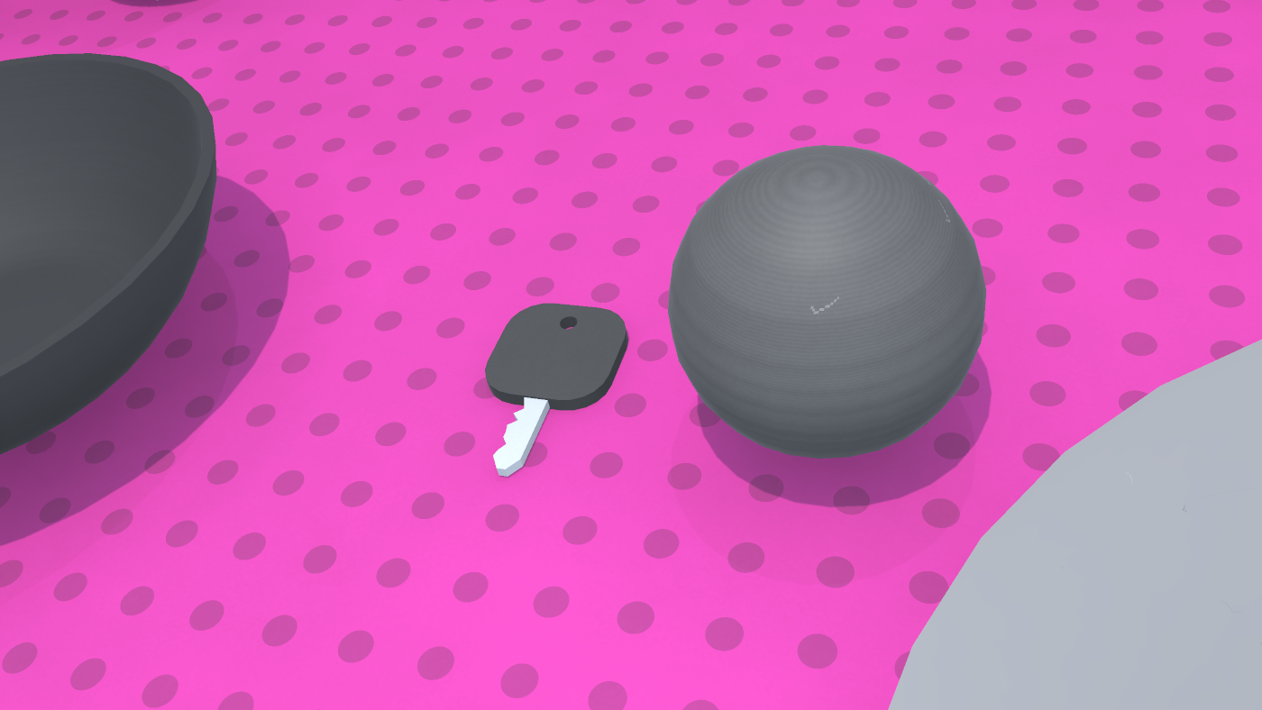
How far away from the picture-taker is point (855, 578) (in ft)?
0.69

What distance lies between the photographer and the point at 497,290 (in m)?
0.28

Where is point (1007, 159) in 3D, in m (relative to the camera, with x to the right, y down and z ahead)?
(0.089, -0.046, 0.286)

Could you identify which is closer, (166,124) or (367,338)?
(367,338)

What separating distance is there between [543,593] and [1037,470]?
93 millimetres

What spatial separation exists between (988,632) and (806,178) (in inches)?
3.05

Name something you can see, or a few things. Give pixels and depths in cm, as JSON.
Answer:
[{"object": "ball", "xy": [827, 301], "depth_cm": 19.2}]

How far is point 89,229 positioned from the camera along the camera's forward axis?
31.2 centimetres

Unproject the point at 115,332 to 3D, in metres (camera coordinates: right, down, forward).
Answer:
(-0.102, -0.004, 0.239)

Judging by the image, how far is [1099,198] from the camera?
10.67 inches

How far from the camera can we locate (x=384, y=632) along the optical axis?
21.8cm

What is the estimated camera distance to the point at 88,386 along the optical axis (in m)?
0.25

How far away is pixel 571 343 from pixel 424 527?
0.05m

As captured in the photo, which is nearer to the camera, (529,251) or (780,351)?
(780,351)

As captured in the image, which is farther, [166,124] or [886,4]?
[886,4]

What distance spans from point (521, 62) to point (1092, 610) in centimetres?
23.4

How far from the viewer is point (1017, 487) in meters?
0.22

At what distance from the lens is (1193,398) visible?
0.657 feet
